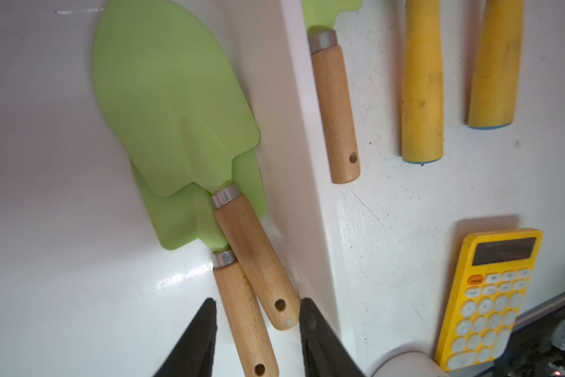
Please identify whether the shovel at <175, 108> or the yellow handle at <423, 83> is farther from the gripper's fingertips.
The yellow handle

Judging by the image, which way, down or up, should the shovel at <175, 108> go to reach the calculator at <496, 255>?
Down

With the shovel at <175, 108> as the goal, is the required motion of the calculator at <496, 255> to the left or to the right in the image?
Left

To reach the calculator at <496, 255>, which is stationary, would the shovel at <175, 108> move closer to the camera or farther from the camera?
Farther

